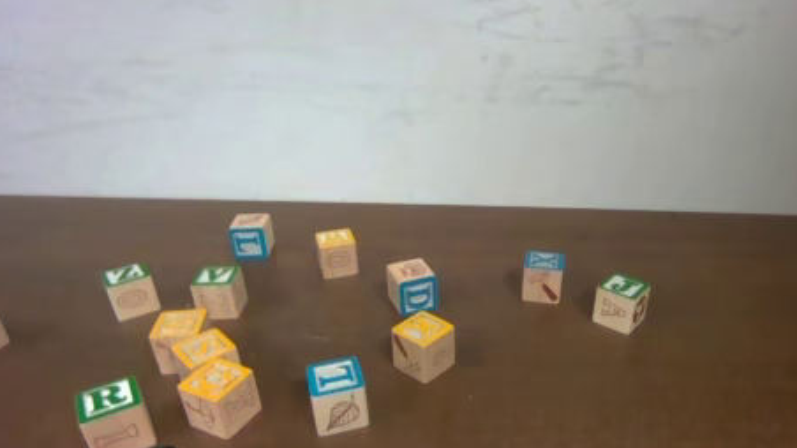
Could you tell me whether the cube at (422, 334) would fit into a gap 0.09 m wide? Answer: Yes.
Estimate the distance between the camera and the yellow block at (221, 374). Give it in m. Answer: 0.334 m.
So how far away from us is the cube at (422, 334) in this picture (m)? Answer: 0.369 m.
